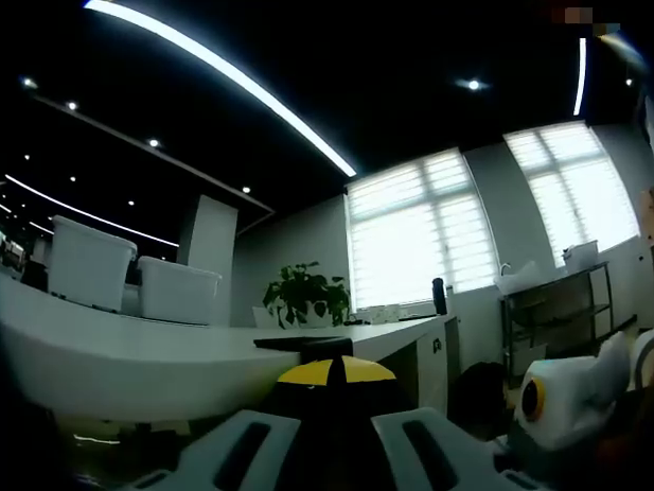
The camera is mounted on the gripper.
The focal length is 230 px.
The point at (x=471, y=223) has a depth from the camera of 2.28 m.
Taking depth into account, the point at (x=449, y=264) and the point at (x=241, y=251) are 4.29 m apart.
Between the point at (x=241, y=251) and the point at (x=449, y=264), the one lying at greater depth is the point at (x=241, y=251).
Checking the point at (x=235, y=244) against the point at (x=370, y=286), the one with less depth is the point at (x=370, y=286).
